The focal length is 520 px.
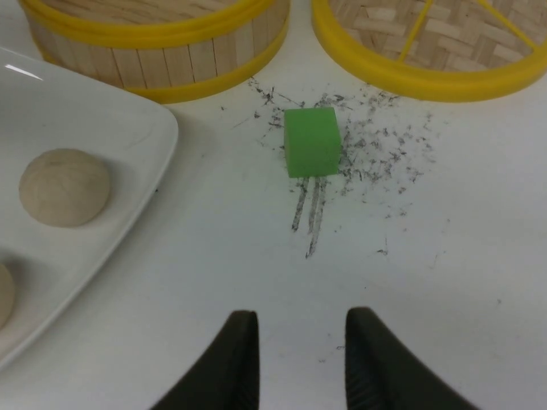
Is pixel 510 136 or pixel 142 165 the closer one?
pixel 142 165

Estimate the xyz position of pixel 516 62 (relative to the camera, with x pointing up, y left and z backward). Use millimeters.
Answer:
(111, -190, -406)

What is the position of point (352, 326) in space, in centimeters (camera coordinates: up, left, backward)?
(-2.5, -1.6, -10.5)

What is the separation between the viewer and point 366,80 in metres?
0.42

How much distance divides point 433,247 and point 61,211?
0.23 metres

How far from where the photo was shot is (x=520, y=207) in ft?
1.14

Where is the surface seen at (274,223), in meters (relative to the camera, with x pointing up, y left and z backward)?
(-0.012, -0.001, -0.342)

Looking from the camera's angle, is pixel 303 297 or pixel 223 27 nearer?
pixel 303 297

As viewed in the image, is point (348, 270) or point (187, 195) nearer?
point (348, 270)

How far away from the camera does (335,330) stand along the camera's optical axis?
0.30 metres

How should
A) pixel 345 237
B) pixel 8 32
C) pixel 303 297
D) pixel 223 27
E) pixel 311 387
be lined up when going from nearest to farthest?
pixel 311 387 < pixel 303 297 < pixel 345 237 < pixel 223 27 < pixel 8 32

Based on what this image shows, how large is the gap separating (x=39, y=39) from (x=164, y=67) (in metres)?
0.11

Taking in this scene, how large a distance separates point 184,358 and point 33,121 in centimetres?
22.0

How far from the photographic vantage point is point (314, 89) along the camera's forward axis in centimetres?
41.8

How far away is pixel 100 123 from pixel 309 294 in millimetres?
202

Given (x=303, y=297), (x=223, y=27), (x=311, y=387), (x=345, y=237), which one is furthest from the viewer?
(x=223, y=27)

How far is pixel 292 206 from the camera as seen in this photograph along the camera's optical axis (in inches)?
13.77

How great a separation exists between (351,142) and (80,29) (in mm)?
207

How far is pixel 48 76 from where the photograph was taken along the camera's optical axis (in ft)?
1.32

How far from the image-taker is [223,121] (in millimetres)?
397

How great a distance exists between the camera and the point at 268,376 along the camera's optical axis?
28.2 centimetres

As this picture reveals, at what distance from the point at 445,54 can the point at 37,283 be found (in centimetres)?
33.4

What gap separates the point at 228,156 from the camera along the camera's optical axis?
37.6 centimetres
